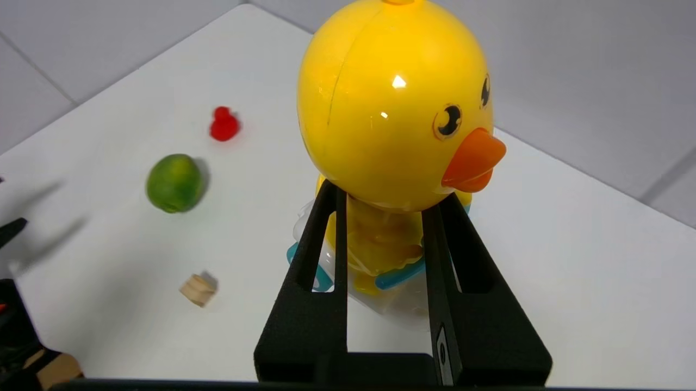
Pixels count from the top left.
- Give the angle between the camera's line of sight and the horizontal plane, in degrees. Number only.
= 57
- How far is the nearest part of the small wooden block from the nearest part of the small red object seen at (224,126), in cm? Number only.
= 22.6
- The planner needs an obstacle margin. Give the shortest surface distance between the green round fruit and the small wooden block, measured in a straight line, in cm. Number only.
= 9.6
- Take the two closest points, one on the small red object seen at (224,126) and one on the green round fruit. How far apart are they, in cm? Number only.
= 7.3
